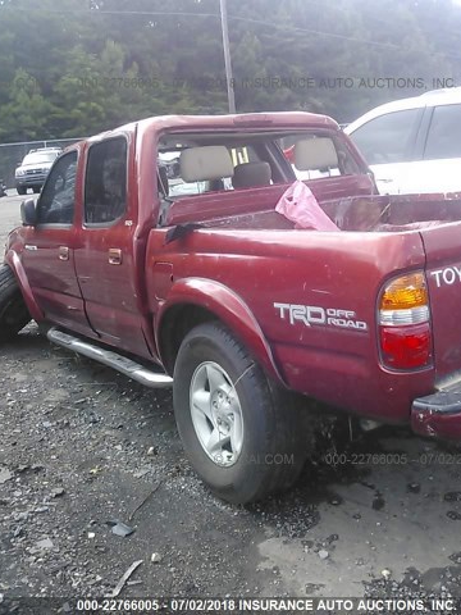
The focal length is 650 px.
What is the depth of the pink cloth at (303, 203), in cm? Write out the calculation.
Edge pixels: (291, 184), (338, 231)
Real size ≈ 38.8 cm
Apparent size = √((338 − 291)² + (231 − 184)²) = 66 px
Depth = focal length × real size ÷ apparent size = 650 × 38.8 ÷ 66 = 382.1 cm
